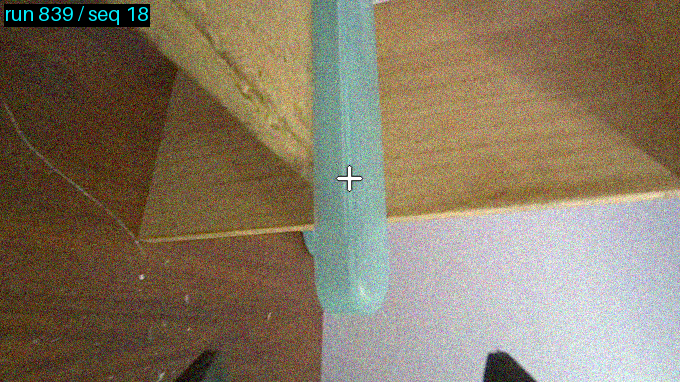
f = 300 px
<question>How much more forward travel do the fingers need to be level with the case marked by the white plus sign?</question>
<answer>2.4 inches or so.</answer>
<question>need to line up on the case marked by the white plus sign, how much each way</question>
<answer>0.3 inches to the left and 1.2 inches up to line up with the case marked by the white plus sign.</answer>
